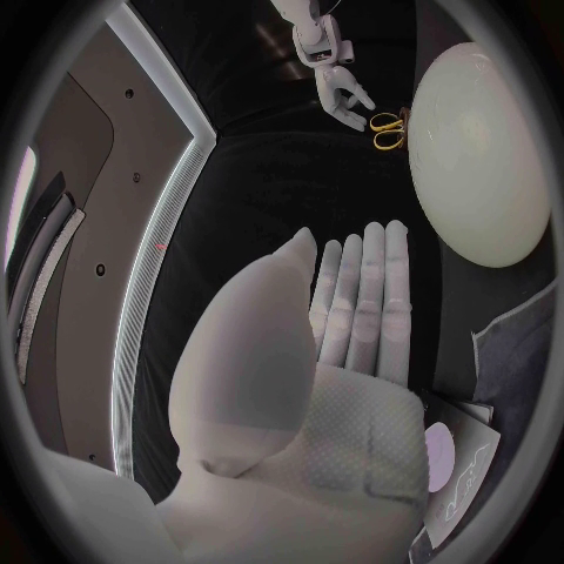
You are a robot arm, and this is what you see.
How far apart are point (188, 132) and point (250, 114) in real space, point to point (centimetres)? Roughly 50.6 centimetres.
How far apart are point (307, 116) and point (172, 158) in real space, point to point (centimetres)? Roughly 97.6 centimetres.
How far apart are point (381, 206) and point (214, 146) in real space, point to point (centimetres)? Roughly 133.5 centimetres.
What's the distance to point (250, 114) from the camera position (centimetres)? The depth is 89.1 centimetres.
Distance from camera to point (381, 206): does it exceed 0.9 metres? no
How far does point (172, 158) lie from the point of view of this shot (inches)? Roughly 34.4 inches from the viewpoint.
